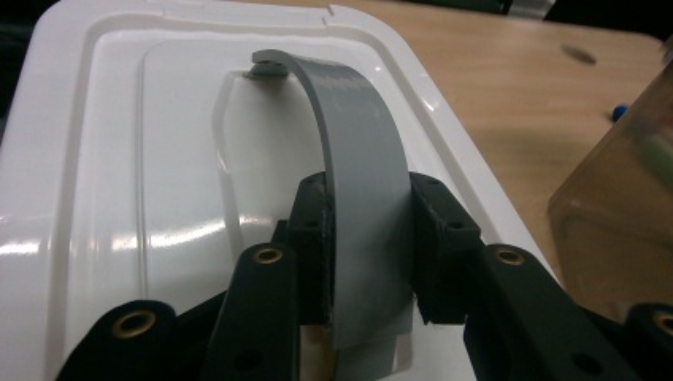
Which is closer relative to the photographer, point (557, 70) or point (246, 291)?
point (246, 291)

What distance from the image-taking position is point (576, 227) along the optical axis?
210mm

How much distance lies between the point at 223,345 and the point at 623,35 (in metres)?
0.715

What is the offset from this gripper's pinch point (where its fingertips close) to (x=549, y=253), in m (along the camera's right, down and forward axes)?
(0.122, 0.031, 0.097)

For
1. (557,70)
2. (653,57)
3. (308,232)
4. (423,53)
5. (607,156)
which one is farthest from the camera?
(653,57)

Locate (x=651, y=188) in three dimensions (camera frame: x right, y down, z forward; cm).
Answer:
(15.4, -0.1, 16.7)

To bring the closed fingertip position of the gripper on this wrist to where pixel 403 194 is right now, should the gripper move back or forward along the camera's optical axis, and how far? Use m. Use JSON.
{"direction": "back", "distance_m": 0.019}

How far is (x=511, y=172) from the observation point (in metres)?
0.254

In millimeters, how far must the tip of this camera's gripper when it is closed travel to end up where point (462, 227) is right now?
41

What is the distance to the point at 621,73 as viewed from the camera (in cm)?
42.8

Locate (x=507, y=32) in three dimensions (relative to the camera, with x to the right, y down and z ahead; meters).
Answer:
(0.218, -0.202, 0.437)

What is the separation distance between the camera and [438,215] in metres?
0.081

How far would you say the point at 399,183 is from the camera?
3.76 inches

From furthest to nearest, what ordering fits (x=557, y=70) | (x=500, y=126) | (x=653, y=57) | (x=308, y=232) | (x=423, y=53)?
(x=653, y=57) > (x=557, y=70) > (x=423, y=53) > (x=500, y=126) > (x=308, y=232)

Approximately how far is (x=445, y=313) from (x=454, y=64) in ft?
1.059

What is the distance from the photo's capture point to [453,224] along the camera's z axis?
0.259ft

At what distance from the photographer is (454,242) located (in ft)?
0.250

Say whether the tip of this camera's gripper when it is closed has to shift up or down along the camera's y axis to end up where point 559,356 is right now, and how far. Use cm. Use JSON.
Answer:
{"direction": "down", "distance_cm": 1.6}

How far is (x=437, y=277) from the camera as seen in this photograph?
3.10 inches

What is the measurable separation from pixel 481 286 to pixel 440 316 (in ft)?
0.061

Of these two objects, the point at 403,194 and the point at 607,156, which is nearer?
the point at 403,194

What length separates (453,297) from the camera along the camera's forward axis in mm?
81

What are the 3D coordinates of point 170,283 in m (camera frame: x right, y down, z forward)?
(-0.057, 0.032, 0.117)

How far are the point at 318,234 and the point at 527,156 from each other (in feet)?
0.829

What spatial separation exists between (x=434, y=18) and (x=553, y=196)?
0.276 meters

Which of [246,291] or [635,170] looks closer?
[246,291]

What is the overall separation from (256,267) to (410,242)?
1.71 inches
